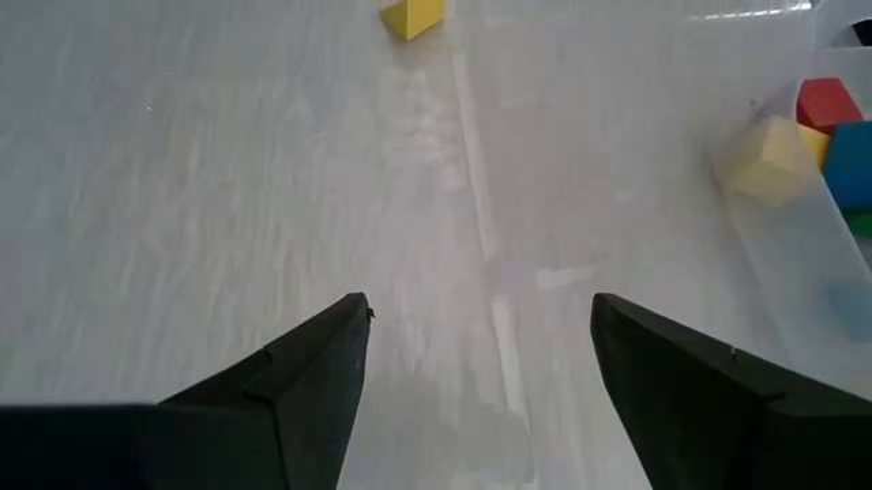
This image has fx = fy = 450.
[request] Relative to the gripper, where exactly is the cube at (827, 108): left/right, above/below, ahead/behind in inches? Answer in JSON. Count right and down and forward as positive.
[reply] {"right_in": 7.7, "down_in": -1.7, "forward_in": 5.7}
[request] Relative to the gripper, where exactly is the yellow block at (406, 21): left/right, above/below, ahead/behind in inches? Answer in JSON. Use signs: + is right and down and forward.
[reply] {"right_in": -1.1, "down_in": -3.5, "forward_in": 7.6}
